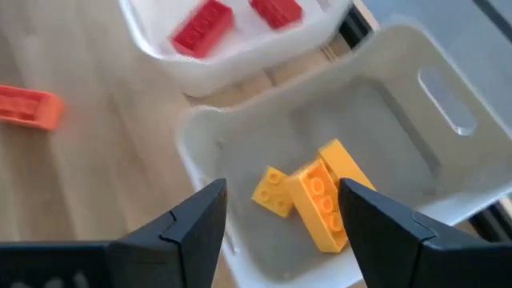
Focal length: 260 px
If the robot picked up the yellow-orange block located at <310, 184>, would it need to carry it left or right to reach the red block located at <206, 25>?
left
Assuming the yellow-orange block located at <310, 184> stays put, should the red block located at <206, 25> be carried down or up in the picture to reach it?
down
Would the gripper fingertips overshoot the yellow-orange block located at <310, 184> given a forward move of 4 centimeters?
nope
